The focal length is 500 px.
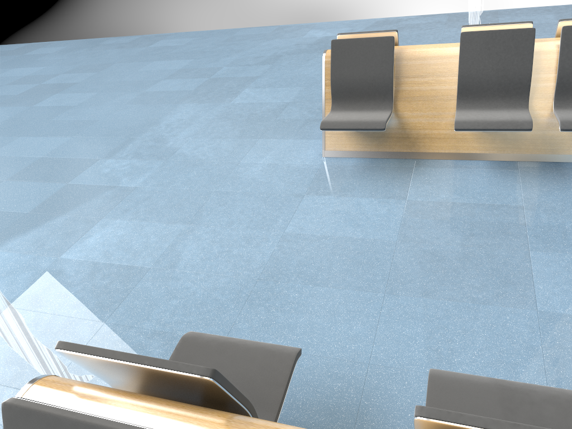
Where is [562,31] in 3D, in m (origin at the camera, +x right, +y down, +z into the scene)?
(1.88, -1.25, 3.37)

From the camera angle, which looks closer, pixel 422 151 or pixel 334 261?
pixel 334 261

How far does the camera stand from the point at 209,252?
321cm

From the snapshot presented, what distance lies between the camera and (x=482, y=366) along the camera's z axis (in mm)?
2186

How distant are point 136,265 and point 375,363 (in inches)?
66.7

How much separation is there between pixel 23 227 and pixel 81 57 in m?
6.23

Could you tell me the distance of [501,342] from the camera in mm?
2286

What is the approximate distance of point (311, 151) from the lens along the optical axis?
4.31m

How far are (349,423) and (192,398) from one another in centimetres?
85

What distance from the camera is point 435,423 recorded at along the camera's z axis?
1.03 m

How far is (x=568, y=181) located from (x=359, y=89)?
163cm

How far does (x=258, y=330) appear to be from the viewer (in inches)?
101

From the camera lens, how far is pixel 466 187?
3.47m

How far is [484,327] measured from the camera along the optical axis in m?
2.38

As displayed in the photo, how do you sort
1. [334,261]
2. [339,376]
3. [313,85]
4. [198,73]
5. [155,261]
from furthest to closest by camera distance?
[198,73] → [313,85] → [155,261] → [334,261] → [339,376]

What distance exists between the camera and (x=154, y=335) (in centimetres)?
262

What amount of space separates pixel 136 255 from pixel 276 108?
2.66m

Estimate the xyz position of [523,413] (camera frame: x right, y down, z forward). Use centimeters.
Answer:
(73, 62, 153)

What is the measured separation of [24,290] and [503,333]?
2.79 m

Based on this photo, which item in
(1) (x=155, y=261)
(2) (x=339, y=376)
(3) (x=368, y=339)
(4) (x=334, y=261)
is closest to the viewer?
(2) (x=339, y=376)

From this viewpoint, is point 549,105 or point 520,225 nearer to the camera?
point 520,225

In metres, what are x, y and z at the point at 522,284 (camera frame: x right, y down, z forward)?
(1.23, 0.37, 2.59)

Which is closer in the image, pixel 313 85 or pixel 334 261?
pixel 334 261
